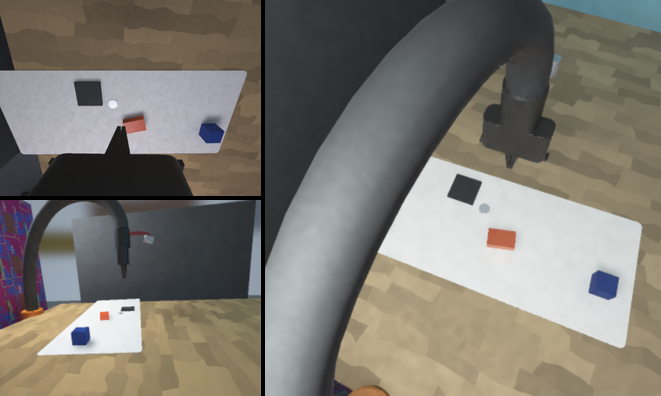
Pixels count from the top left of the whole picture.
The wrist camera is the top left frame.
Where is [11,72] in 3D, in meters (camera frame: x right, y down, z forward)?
(-0.275, -0.059, 0.267)

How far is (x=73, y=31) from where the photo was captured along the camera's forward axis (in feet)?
0.786

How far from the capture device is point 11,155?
0.571 metres

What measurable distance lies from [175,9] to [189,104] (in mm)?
214

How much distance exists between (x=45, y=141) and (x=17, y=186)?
2285 millimetres

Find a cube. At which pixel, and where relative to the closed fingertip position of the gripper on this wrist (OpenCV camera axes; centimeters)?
[211,133], offset (21.4, 4.6, 14.0)

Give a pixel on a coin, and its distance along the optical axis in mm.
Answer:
(112, 103), 295 mm

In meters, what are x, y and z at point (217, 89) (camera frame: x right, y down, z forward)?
(0.216, -0.021, 0.286)

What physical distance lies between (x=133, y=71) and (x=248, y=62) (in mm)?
264

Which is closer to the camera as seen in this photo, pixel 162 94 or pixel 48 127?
pixel 162 94

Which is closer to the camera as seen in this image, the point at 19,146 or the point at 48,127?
the point at 48,127

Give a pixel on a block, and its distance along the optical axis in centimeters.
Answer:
[134, 124], 29.8 centimeters

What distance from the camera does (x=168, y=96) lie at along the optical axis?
0.291 m

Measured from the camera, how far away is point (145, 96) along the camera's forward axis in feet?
0.955

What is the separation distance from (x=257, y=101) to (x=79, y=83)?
1.483 ft

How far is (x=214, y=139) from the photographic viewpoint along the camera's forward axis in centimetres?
29.5

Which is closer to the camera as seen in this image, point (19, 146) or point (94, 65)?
point (94, 65)

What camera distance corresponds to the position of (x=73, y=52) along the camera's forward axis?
0.832 ft

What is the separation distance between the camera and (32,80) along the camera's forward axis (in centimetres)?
27.4

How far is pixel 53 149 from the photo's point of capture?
35.0 cm

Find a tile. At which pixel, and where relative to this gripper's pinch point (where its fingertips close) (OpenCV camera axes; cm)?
[88,93], offset (-9.0, -5.3, 13.2)
